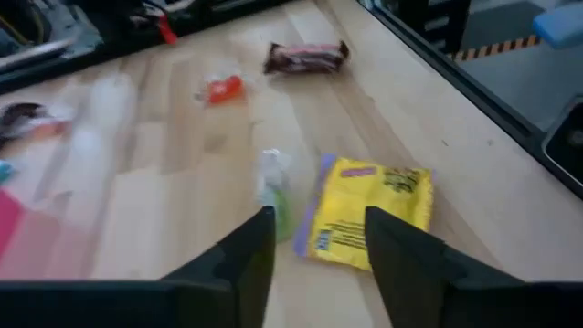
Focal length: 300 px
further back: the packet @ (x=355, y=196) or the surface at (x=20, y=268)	surface at (x=20, y=268)
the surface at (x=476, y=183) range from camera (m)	0.193
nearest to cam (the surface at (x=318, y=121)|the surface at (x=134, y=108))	surface at (x=318, y=121)
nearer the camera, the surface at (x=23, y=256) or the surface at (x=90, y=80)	surface at (x=23, y=256)
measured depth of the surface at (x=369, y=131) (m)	0.247
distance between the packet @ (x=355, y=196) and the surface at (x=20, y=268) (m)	0.263
